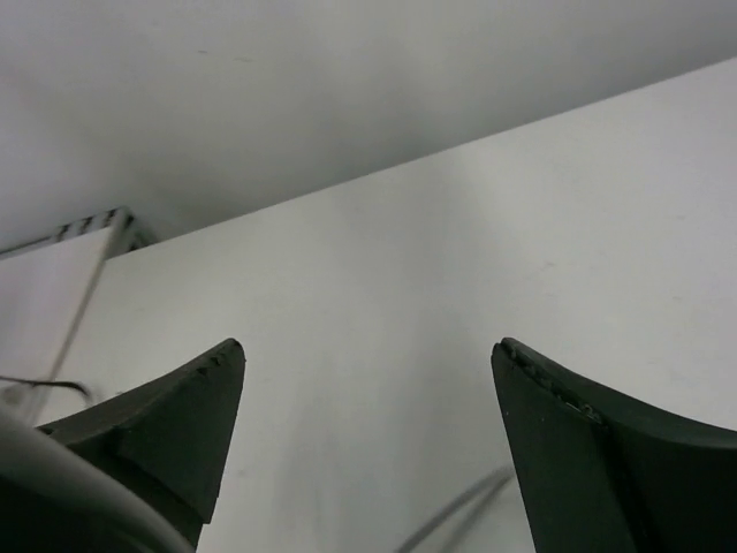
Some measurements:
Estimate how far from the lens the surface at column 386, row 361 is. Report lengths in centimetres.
28.3
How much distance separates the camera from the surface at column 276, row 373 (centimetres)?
30.0
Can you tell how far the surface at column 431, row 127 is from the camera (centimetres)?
52.0
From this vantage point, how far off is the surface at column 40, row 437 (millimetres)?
71
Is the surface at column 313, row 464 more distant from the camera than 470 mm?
No.
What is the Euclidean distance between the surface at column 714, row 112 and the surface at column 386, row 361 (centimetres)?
33.6
